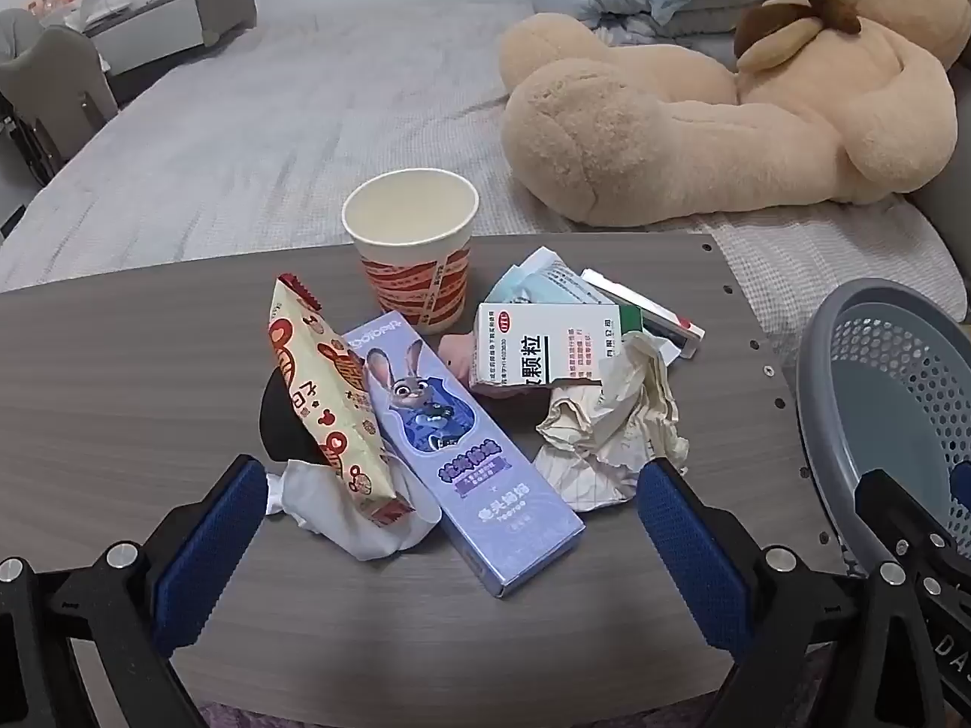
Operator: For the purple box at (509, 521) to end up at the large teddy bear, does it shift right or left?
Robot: Right
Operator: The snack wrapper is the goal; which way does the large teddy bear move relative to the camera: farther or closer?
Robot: Closer
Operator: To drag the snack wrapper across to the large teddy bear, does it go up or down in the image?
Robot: Up
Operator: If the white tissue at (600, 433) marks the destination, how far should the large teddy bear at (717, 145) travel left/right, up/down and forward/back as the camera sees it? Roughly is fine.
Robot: Left 24cm, down 26cm, back 25cm
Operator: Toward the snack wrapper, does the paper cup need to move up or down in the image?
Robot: Down
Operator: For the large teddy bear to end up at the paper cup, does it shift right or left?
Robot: Left
